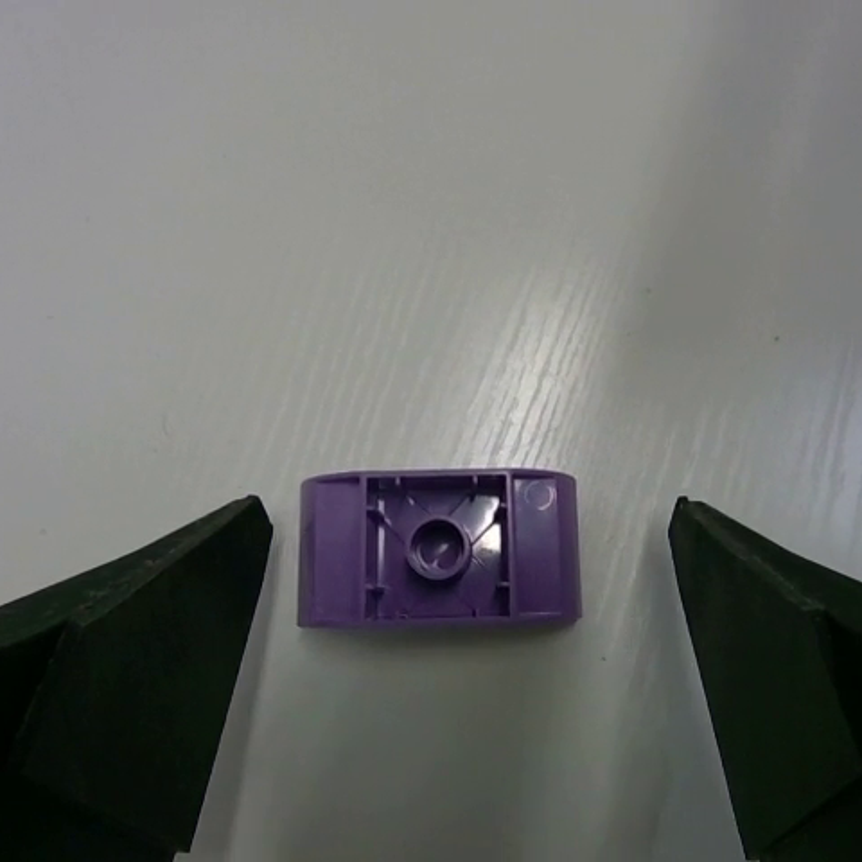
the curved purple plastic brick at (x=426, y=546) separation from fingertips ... 10 mm
